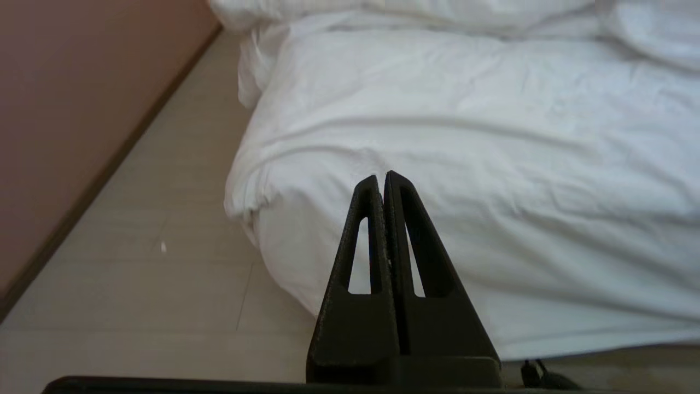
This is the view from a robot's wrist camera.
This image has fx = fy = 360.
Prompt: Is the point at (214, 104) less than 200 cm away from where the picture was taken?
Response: Yes.

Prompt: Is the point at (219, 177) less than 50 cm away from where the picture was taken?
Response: No.

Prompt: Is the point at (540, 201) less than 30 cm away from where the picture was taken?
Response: No.

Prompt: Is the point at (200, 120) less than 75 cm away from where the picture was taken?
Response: No.

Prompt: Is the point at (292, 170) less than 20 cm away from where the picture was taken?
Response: No.

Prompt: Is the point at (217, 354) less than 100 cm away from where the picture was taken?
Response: Yes.

